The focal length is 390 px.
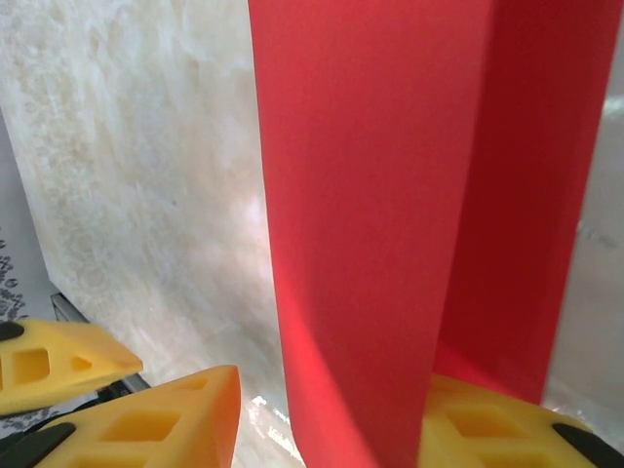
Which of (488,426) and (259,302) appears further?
(259,302)

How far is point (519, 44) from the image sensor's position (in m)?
0.075

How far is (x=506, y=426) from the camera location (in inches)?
2.60

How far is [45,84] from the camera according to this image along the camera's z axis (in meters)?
0.309

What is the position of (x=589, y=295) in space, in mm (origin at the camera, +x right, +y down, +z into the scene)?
(57, 12, 78)

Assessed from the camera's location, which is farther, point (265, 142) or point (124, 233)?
point (124, 233)

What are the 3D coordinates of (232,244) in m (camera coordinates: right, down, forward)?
(-0.035, 0.003, 0.170)

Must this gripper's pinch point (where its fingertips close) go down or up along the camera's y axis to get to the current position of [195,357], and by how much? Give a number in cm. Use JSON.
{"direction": "down", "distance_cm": 3.8}

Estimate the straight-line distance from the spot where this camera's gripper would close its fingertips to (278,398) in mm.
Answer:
94

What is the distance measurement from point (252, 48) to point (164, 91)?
69 mm

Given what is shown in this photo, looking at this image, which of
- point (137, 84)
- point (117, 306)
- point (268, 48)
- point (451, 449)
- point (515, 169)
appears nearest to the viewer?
point (451, 449)

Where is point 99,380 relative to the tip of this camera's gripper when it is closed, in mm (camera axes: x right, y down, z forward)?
(-70, 11, 30)

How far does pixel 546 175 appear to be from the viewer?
0.255 feet

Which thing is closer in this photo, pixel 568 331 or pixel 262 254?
pixel 568 331

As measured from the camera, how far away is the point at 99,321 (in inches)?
15.30

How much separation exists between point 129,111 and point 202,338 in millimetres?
134

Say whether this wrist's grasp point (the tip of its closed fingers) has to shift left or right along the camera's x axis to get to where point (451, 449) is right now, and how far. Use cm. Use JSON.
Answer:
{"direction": "right", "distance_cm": 2.0}

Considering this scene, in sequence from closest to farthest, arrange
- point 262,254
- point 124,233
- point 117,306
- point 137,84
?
point 262,254 < point 137,84 < point 124,233 < point 117,306

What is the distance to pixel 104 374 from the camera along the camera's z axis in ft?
0.400

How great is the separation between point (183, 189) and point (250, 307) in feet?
0.221

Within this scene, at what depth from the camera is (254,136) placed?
5.52 inches

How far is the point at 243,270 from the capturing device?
6.69 inches

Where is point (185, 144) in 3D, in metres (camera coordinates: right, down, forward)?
(-0.058, -0.043, 0.176)

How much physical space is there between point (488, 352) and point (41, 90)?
0.386m

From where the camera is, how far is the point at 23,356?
11.8cm

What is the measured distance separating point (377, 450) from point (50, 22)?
0.329m
